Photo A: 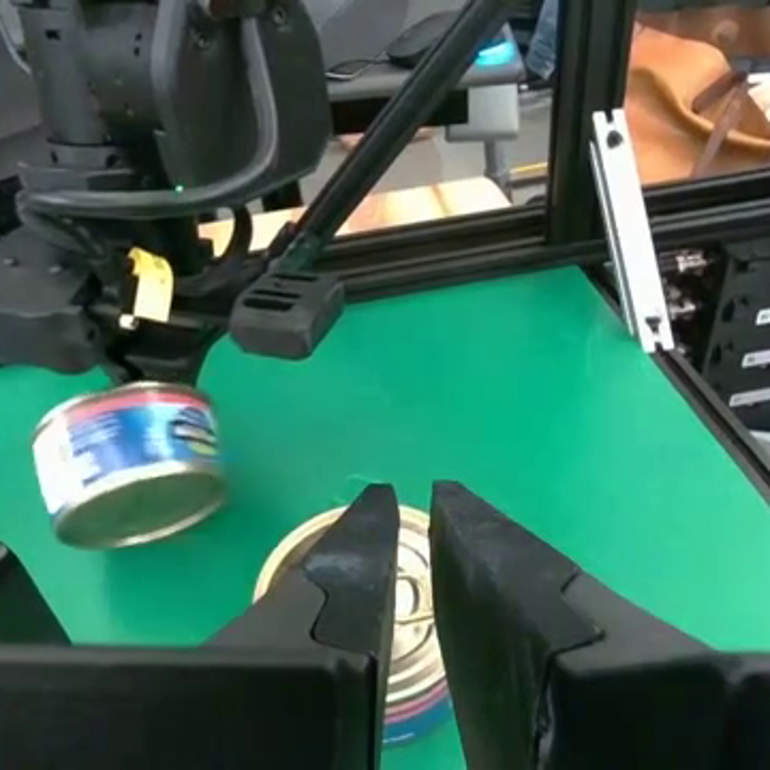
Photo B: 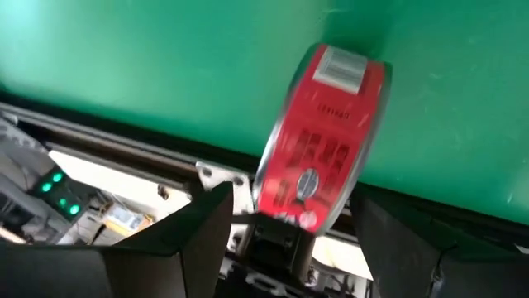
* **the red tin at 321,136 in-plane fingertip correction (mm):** right 9, up 29
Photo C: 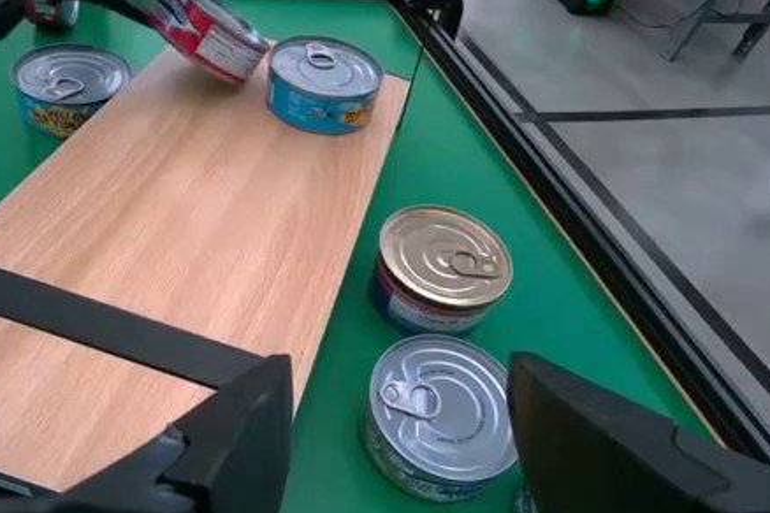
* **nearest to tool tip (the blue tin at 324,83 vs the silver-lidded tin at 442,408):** silver-lidded tin
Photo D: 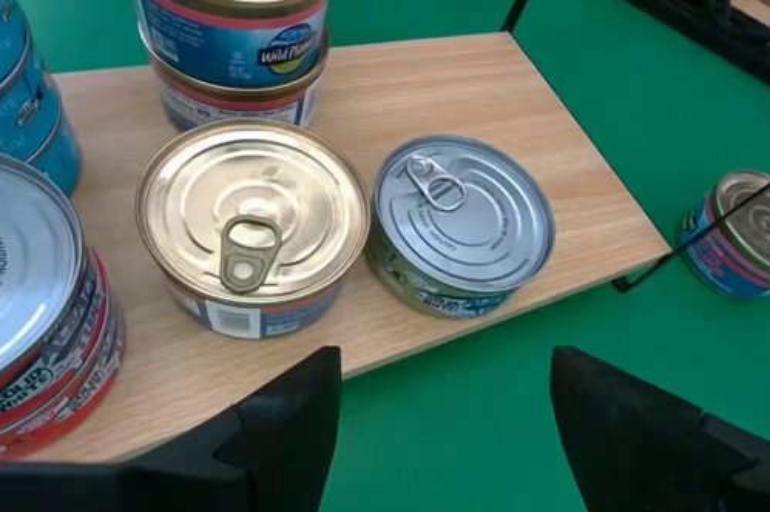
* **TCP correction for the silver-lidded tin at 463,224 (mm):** right 24, up 3
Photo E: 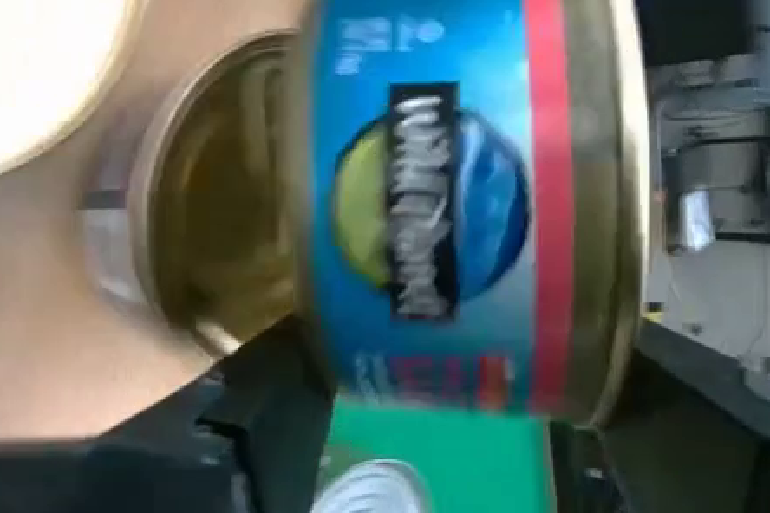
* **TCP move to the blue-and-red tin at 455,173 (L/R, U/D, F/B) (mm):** left 4, up 36, back 25
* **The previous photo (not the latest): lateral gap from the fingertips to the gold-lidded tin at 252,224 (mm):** left 62
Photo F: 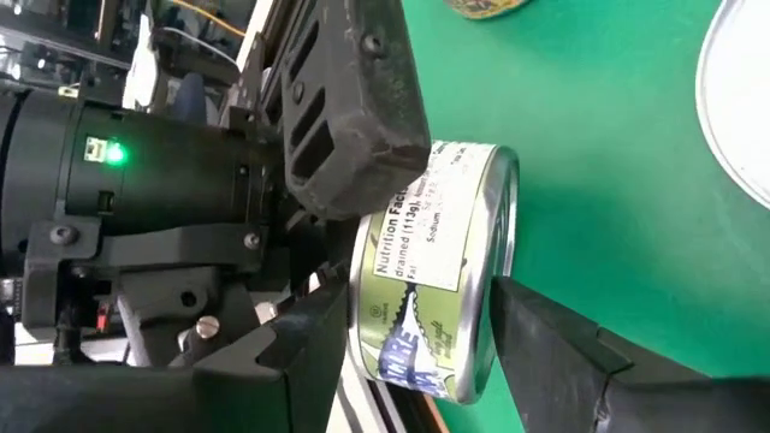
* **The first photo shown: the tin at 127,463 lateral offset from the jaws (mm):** left 103
